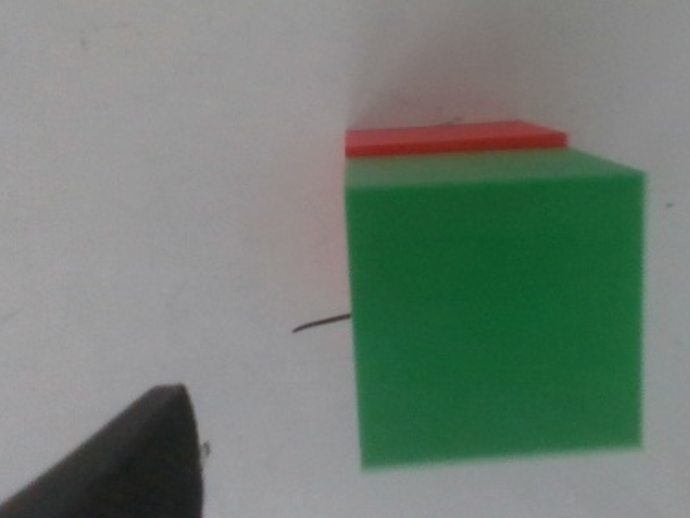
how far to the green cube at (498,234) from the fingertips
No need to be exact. About 3 cm.
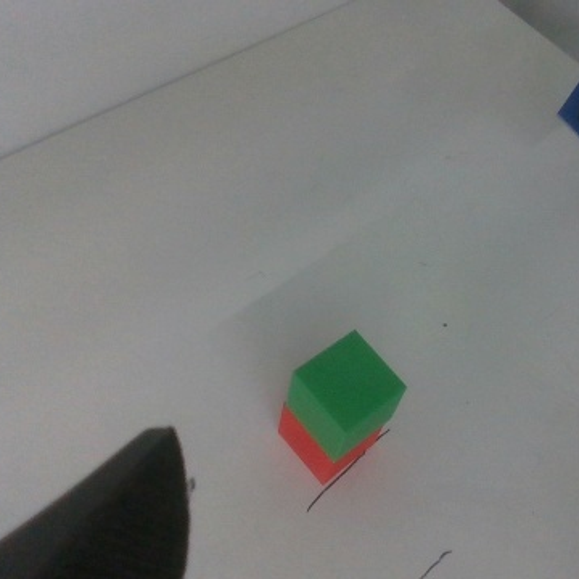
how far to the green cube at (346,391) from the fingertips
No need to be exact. About 32 cm.
